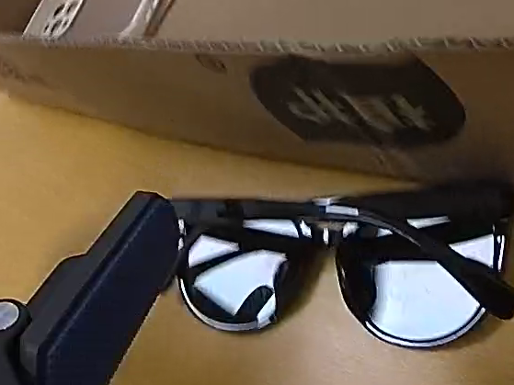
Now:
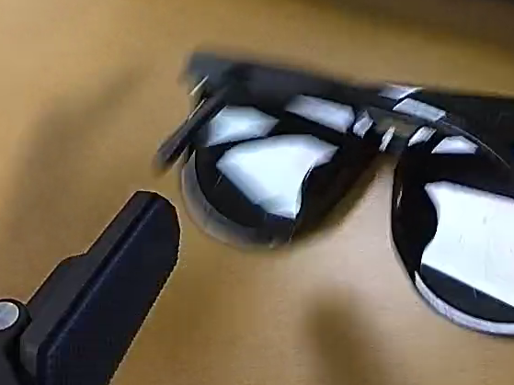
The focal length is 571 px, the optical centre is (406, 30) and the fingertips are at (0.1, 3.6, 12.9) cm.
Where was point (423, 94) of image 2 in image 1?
[339, 200]
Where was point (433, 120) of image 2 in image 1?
[352, 216]
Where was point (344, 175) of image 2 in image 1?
[300, 268]
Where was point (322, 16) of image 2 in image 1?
[235, 167]
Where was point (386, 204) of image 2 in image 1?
[335, 280]
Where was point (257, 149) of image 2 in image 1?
[231, 263]
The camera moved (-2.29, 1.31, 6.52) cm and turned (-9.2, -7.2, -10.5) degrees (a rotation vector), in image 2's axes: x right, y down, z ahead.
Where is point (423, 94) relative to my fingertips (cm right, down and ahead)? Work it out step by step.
Same point in image 1: (339, 200)
Lens distortion: too large to triangulate
Estimated depth ≈ 12.9 cm
Right of the camera = (x - centre x) × depth / focal length = (423 - 406) × 12.9 / 571 = 0.4 cm
Down from the camera = (y - centre y) × depth / focal length = (94 - 30) × 12.9 / 571 = 1.4 cm
Offset = (right, down, depth) - fingertips = (0.4, 1.4, 12.9) - (0.1, 3.6, 12.9) = (0.3, -2.2, 0.0) cm
Between the fingers? no
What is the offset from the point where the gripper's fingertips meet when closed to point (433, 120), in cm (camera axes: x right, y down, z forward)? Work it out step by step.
Same point in image 1: (352, 216)
Lens distortion: too large to triangulate
Estimated depth ≈ 12.5 cm
Right of the camera = (x - centre x) × depth / focal length = (433 - 406) × 12.5 / 571 = 0.6 cm
Down from the camera = (y - centre y) × depth / focal length = (120 - 30) × 12.5 / 571 = 2.0 cm
Offset = (right, down, depth) - fingertips = (0.6, 2.0, 12.5) - (0.1, 3.6, 12.9) = (0.5, -1.6, -0.4) cm
Between the fingers? maybe
